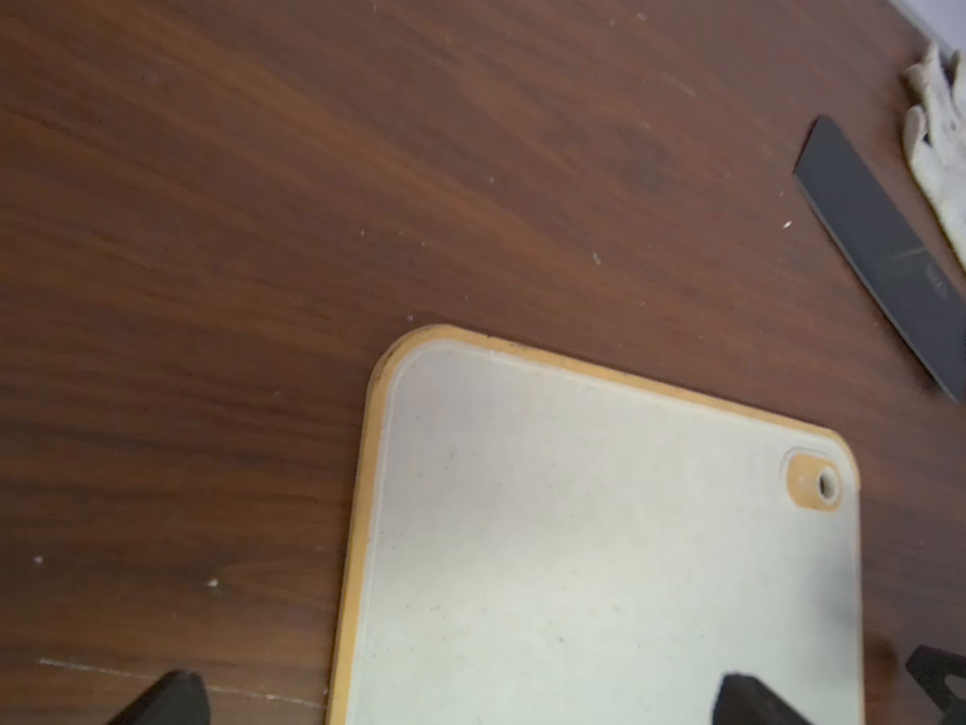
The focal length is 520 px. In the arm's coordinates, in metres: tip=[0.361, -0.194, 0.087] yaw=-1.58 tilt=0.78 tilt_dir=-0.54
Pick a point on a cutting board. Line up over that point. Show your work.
Cutting board: pixel (604, 530)
Where the gripper would land: (359, 606)
Gap right in the picture ≈ 0.092 m
Gap up in the picture ≈ 0.017 m
Picture right, in the arm's axes = (cos(yaw), sin(yaw)) = (cos(-1.58), sin(-1.58)) = (-0.009, -1.000)
Picture up, in the arm's axes = (-sin(yaw), cos(yaw)) = (1.000, -0.009)
Move = gap right × picture right + gap up × picture up = 0.092 × (-0.009, -1.000) + 0.017 × (1.000, -0.009) = (0.016, -0.092) m
Goal = tip + move = (0.361, -0.194) + (0.016, -0.092) = (0.377, -0.286) m
Distance to move = √(0.016² + (-0.092)²) = 0.093 m
Lined up already (within 0.02 m)? 0.093 ≥ 0.02, so no
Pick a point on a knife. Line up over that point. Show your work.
Knife: pixel (947, 331)
Where the gripper would land: (359, 606)
Gap right in the picture ≈ 0.388 m
Gap up in the picture ≈ 0.127 m
Picture right, in the arm's axes = (cos(yaw), sin(yaw)) = (cos(-1.58), sin(-1.58)) = (-0.009, -1.000)
Picture up, in the arm's axes = (-sin(yaw), cos(yaw)) = (1.000, -0.009)
Move = gap right × picture right + gap up × picture up = 0.388 × (-0.009, -1.000) + 0.127 × (1.000, -0.009) = (0.124, -0.389) m
Goal = tip + move = (0.361, -0.194) + (0.124, -0.389) = (0.485, -0.583) m
Distance to move = √(0.124² + (-0.389)²) = 0.408 m
Lined up already (within 0.02 m)? 0.408 ≥ 0.02, so no
